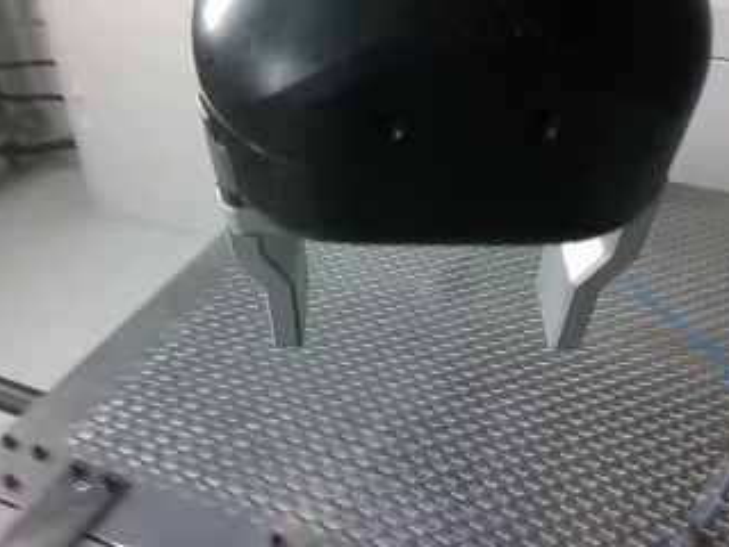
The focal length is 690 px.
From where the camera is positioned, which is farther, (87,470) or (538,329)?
(538,329)

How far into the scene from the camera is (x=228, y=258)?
0.772 metres

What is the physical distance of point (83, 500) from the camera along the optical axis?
1.682 ft

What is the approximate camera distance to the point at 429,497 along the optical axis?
52.0 cm

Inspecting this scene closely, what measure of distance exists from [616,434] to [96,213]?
1932 mm

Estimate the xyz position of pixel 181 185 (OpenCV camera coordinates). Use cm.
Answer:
(-50.7, -24.2, 193.5)

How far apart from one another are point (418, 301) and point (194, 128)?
1258mm

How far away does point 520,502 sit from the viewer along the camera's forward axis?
518mm

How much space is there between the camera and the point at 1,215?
2.170 meters

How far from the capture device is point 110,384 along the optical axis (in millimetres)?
615

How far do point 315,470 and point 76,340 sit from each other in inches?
53.18

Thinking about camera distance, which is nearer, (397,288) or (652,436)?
(652,436)

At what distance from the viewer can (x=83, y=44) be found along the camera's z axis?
5.810 ft

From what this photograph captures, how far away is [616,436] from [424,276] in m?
0.264

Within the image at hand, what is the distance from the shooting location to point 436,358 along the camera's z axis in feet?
2.115

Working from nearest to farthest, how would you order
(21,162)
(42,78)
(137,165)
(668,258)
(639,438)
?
(639,438) → (668,258) → (137,165) → (42,78) → (21,162)

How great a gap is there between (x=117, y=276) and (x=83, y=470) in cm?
146.9

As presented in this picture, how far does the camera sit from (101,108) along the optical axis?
73.79 inches

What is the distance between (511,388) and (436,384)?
0.221ft

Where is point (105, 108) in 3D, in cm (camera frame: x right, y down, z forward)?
(-68.4, -43.7, 186.7)

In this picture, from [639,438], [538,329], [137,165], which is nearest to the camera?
[639,438]

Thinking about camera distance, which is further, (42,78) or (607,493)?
(42,78)

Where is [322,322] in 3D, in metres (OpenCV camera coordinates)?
(-0.042, 0.049, 0.686)
